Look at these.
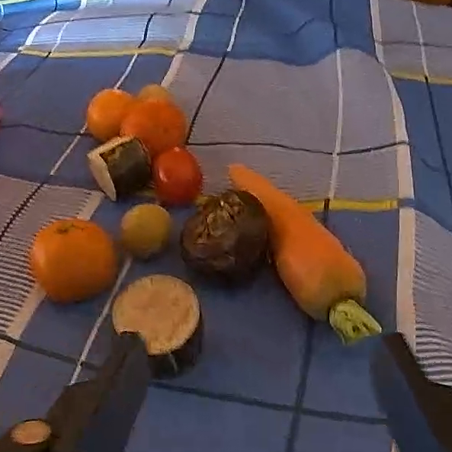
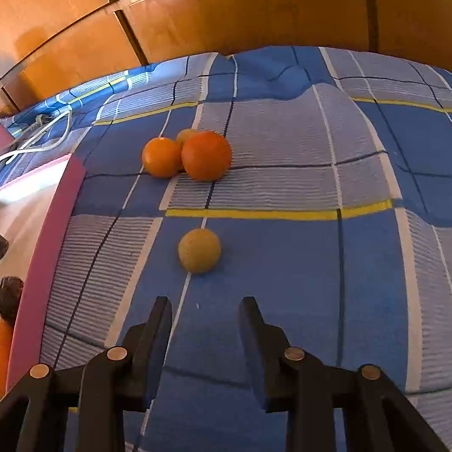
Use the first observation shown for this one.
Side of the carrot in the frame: right.
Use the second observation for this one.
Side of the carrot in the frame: left.
